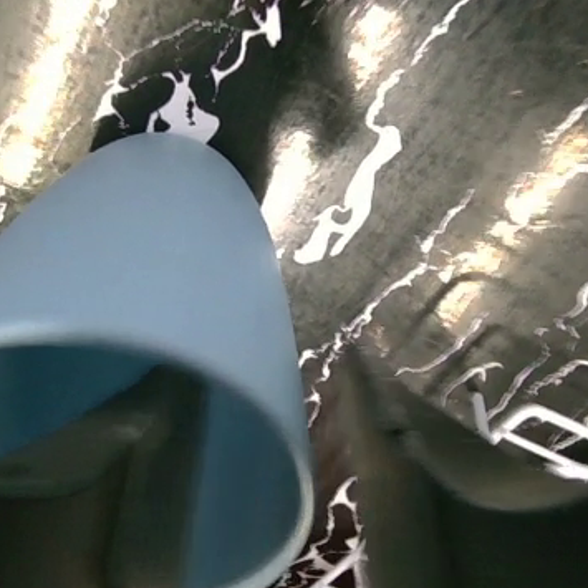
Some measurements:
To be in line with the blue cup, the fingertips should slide 22mm to the left.
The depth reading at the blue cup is 106mm.
